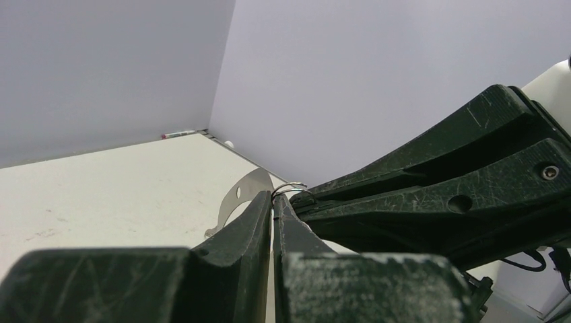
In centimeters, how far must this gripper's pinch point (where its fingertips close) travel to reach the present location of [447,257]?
9.7

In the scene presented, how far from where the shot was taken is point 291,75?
32.49 inches

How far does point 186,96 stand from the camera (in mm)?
882

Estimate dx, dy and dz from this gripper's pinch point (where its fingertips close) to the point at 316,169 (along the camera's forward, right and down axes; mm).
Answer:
(695, 98, -5)

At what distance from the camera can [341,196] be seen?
0.503 feet

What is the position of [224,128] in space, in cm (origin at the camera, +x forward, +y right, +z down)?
(99.2, -20.2, -12.6)

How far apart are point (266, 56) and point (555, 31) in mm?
642

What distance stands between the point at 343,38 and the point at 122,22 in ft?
1.68

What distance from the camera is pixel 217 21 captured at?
838mm

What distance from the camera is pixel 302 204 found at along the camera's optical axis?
0.506 feet

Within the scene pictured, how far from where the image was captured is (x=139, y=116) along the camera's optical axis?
2.547 feet

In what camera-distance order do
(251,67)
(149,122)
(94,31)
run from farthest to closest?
(251,67) → (149,122) → (94,31)

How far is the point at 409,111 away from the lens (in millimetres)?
689

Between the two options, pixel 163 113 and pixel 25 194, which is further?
pixel 163 113

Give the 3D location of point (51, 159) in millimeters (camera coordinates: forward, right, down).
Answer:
(627, -507, -13)

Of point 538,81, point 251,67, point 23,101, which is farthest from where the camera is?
point 251,67

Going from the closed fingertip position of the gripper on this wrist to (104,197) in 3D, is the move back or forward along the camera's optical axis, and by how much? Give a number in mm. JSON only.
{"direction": "forward", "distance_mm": 398}

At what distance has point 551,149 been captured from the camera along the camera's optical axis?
0.12 m

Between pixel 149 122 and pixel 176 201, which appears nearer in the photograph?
pixel 176 201

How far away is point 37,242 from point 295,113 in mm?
636

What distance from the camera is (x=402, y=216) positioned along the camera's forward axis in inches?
5.41

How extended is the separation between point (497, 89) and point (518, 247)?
0.08 metres

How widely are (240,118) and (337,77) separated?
0.35 m

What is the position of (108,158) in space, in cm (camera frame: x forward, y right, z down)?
(66.5, -40.4, -1.5)

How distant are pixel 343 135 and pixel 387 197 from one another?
25.93 inches

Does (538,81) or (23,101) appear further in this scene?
(23,101)

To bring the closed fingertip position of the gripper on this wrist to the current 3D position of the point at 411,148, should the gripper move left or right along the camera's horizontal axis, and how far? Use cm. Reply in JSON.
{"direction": "right", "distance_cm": 7.1}
